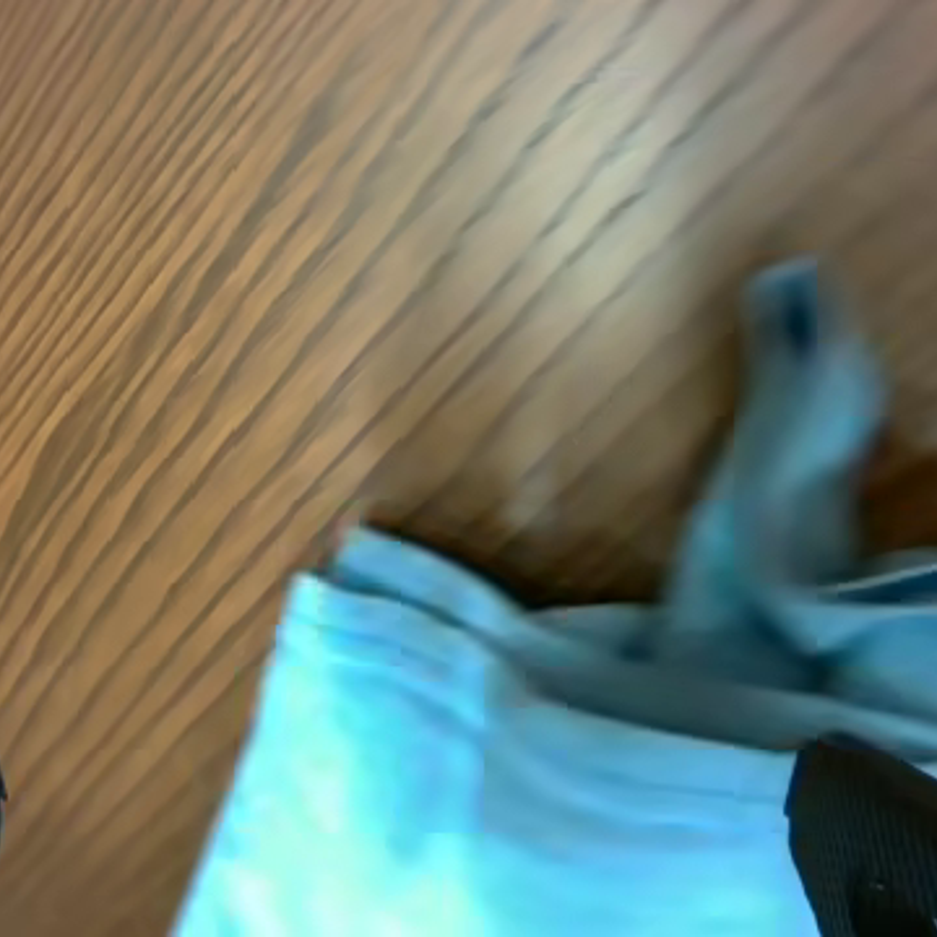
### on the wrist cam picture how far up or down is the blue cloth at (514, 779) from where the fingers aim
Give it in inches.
2.3 down

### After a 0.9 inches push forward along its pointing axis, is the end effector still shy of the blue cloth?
yes

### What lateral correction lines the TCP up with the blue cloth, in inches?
1.0 right

